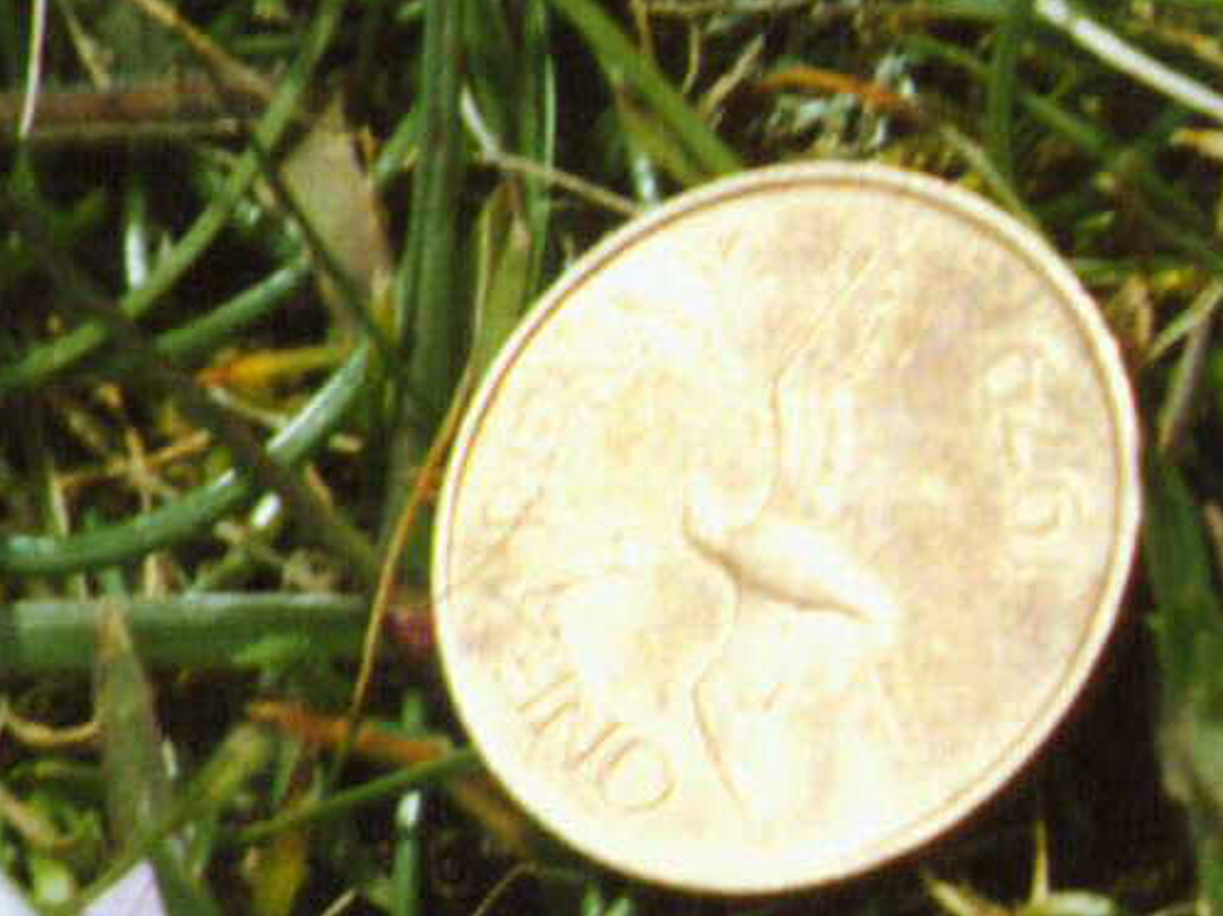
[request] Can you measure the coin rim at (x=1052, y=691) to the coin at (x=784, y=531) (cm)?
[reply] Looks like 0.9 cm.
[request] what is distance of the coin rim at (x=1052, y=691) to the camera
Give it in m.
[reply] It's about 0.126 m away.
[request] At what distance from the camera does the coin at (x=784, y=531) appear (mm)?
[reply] 131 mm.
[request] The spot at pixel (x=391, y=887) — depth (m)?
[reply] Depth: 0.132 m.
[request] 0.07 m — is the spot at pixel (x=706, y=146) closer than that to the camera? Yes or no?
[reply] no
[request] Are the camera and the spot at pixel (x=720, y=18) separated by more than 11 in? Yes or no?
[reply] no
